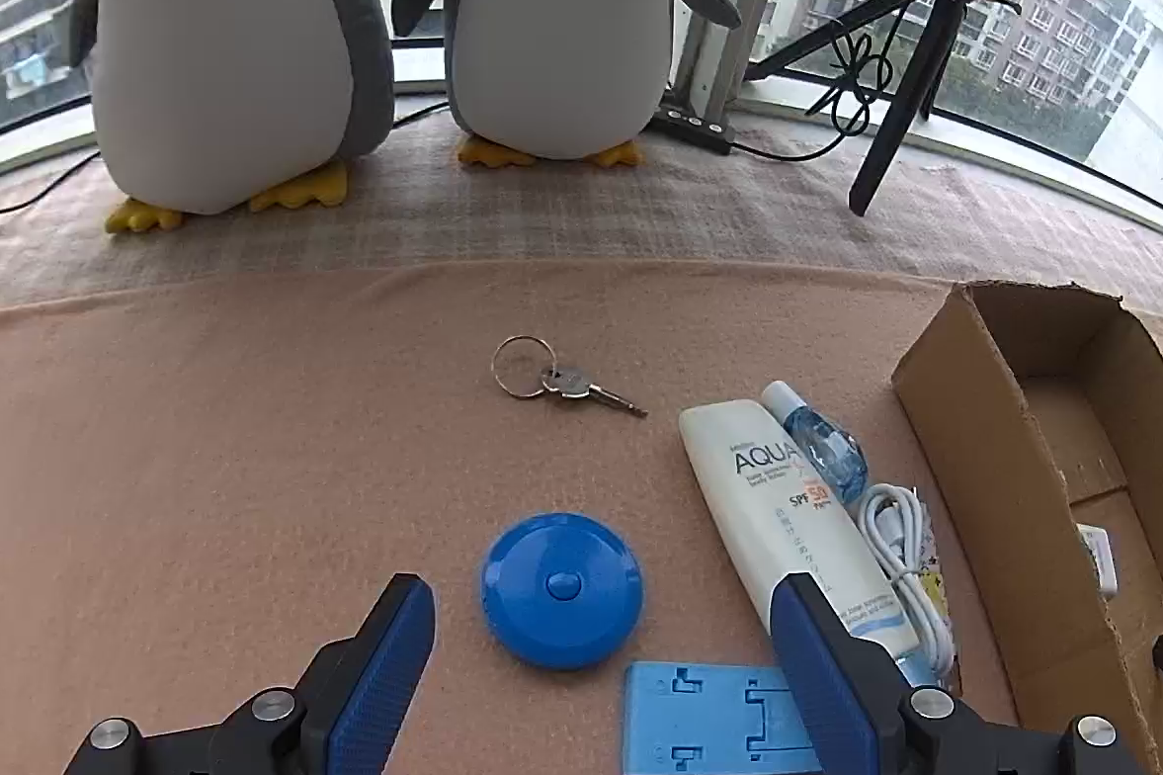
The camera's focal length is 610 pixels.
1. The round blue tape measure: how wide?
A) 10.4 centimeters
B) 4.8 centimeters
B
2. How far is the cardboard box from where the picture was taken?
A) 12.6 centimeters
B) 26.6 centimeters
C) 55.9 centimeters
D) 117.7 centimeters
B
3. The sunscreen tube seen at (782, 522) is how far from the cardboard box seen at (1050, 410)?
A) 37.3 centimeters
B) 20.8 centimeters
B
